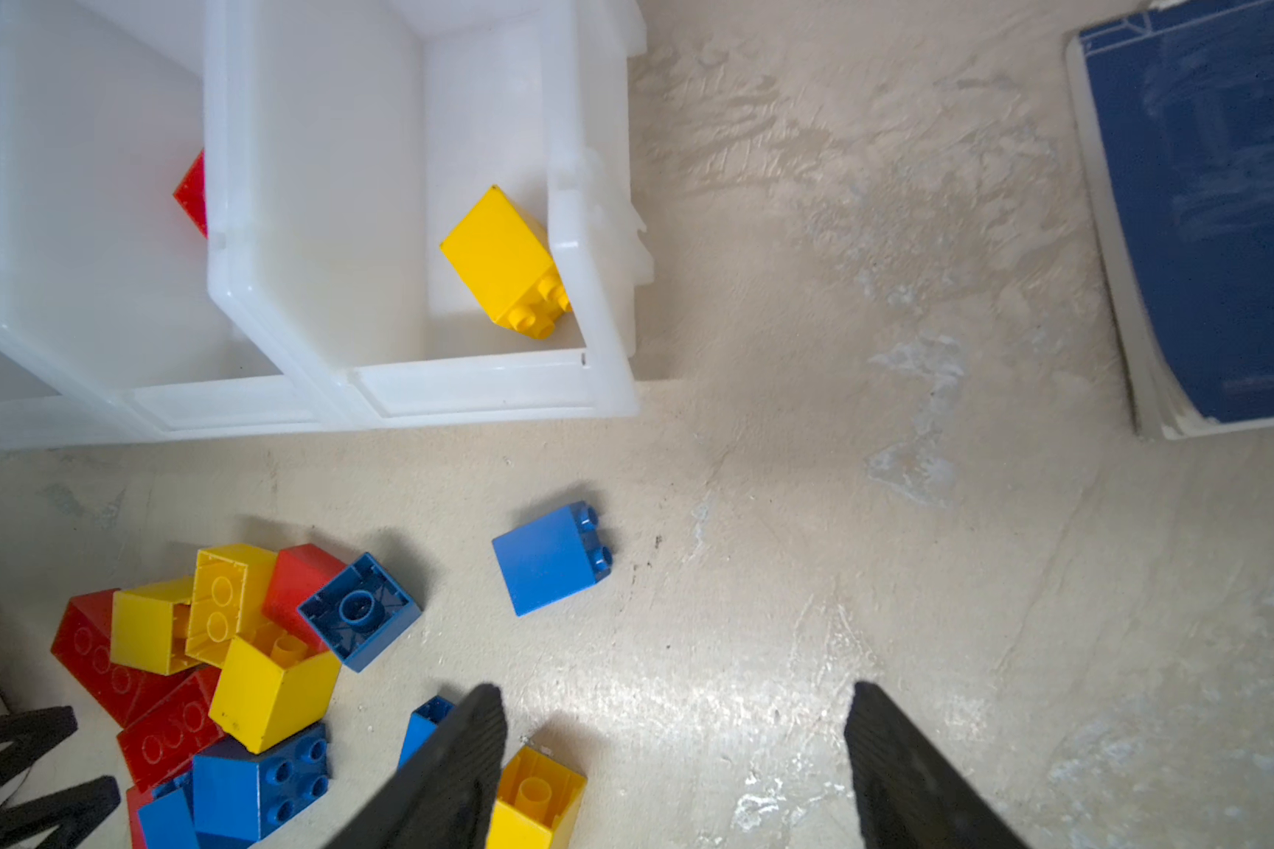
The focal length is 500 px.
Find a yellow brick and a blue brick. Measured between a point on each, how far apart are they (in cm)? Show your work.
Yellow brick: at (150, 609), depth ≈ 23.3 cm
Blue brick: at (362, 609), depth ≈ 22.6 cm
Gap across the image ≈ 10.5 cm
Depth gap = 23.3 - 22.6 = 0.7 cm
Distance = sqrt(gap across the image^2 + depth gap^2) = sqrt(10.5^2 + 0.7^2) = 10.5 cm
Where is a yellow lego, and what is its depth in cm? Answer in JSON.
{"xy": [495, 247], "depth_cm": 18.6}
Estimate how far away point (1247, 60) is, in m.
0.15
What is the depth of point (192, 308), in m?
0.24
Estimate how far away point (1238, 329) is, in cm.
14.5
